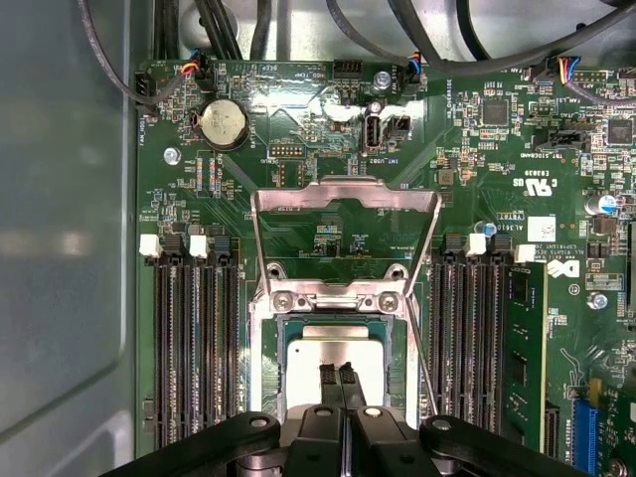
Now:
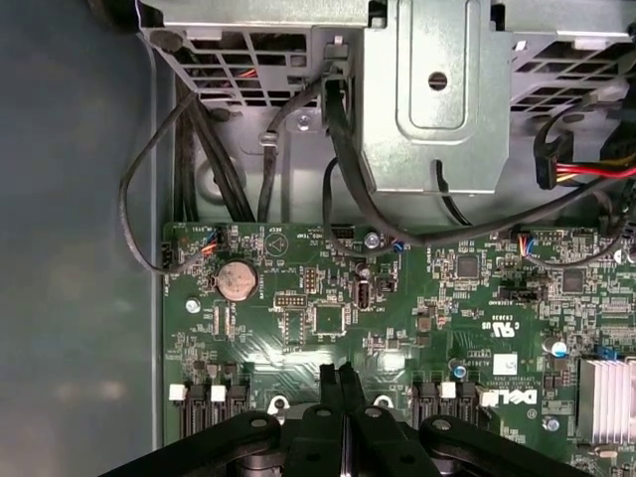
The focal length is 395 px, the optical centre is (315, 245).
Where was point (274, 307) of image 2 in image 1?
[268, 158]
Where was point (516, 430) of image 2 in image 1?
[556, 309]
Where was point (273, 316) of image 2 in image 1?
[267, 168]
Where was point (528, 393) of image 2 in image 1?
[569, 264]
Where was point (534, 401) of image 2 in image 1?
[576, 275]
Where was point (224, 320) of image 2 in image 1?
[208, 174]
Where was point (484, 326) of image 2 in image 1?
[516, 183]
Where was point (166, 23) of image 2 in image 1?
out of view
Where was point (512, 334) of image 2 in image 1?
[549, 193]
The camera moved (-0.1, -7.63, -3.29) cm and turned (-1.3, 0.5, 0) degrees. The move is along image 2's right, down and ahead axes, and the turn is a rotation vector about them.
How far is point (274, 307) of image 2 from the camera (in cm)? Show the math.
Match in image 1: (268, 158)
Lens distortion: small
With the camera's turn undone = (268, 158) rotated by (1.3, -0.5, 0) degrees = (264, 148)
Disparity in y = 148 - 307 = -159 px
Pixels from centre = 148 - 245 = -97 px
Depth = (focal length × move down - pixels from centre × move ahead) / disparity = (395 × (-7.63) - (-97) × (-3.29)) / (-159) = (-3013.85 - 319.13) / (-159) = -3332.98 / (-159) = 21.0 cm
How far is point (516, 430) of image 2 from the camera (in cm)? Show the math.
Match in image 1: (556, 309)
Lens distortion: small
With the camera's turn undone = (556, 309) rotated by (1.3, -0.5, 0) degrees = (550, 300)
Disparity in y = 300 - 430 = -130 px
Pixels from centre = 300 - 245 = 55 px
Depth = (focal length × move down - pixels from centre × move ahead) / disparity = (395 × (-7.63) - 55 × (-3.29)) / (-130) = (-3013.85 - (-180.95)) / (-130) = -2832.9 / (-130) = 21.8 cm
